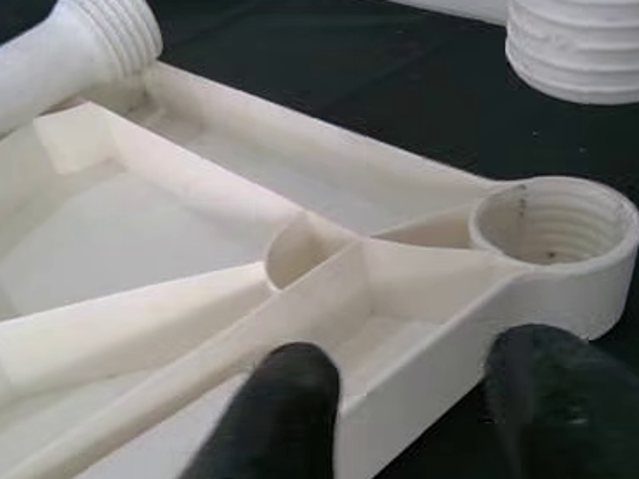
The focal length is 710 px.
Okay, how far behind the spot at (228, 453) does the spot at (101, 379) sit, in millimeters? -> Roughly 179 mm.
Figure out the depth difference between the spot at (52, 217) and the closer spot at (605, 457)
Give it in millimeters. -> Roughly 303 mm.
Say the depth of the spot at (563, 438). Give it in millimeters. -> Roughly 67 mm.
